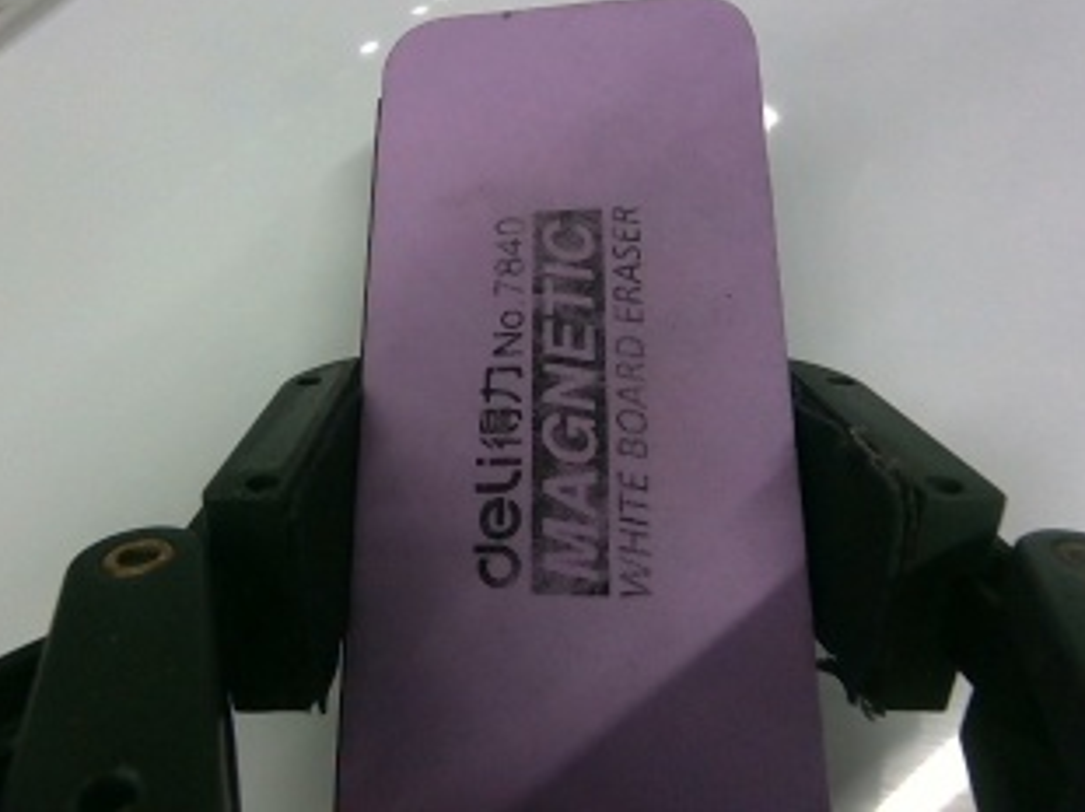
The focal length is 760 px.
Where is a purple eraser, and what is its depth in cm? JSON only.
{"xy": [579, 663], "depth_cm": 7.5}
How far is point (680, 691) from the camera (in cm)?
7.4
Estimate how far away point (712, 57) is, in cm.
8.9
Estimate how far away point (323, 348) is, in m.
0.126
